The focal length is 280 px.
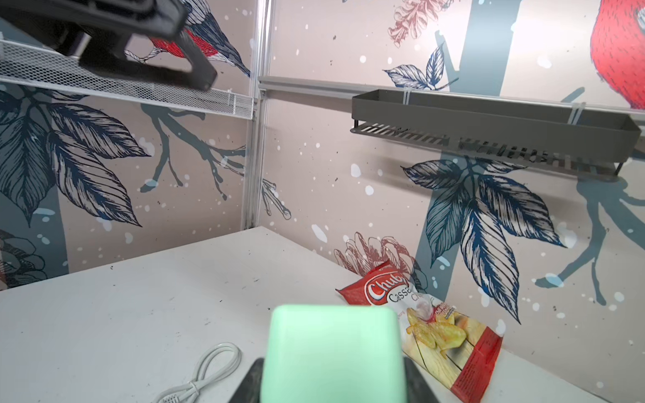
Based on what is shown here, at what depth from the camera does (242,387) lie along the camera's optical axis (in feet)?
0.254

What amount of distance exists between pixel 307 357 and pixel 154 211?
0.769 meters

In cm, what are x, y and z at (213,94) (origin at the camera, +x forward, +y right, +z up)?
(71.9, -27.2, 25.0)

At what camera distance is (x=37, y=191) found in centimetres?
54.9

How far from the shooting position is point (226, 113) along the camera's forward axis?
2.472 ft

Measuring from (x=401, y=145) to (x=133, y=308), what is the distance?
609 mm

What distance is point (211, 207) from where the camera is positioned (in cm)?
84.8

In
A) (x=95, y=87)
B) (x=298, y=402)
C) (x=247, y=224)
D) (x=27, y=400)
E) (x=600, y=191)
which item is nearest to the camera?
(x=298, y=402)

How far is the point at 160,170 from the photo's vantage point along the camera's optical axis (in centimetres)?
71.2

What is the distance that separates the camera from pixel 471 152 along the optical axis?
43.1 cm

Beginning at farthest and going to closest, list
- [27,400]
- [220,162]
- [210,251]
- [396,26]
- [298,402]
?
[220,162], [210,251], [396,26], [27,400], [298,402]

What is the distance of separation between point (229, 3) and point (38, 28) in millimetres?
713

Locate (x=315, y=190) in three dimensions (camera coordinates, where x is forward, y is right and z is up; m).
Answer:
(0.808, -0.020, 0.029)

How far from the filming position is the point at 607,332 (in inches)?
17.94

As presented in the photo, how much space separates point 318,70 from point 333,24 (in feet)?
0.345

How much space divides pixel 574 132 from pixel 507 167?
0.197 metres

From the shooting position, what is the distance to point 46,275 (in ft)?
1.920

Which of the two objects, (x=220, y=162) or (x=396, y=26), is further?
(x=220, y=162)

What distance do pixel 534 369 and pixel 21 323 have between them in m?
0.840

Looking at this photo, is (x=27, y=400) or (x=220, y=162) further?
(x=220, y=162)

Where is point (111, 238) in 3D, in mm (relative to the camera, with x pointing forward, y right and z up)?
(663, -486, -82)

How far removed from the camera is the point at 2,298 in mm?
469

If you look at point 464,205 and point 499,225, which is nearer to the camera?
point 499,225
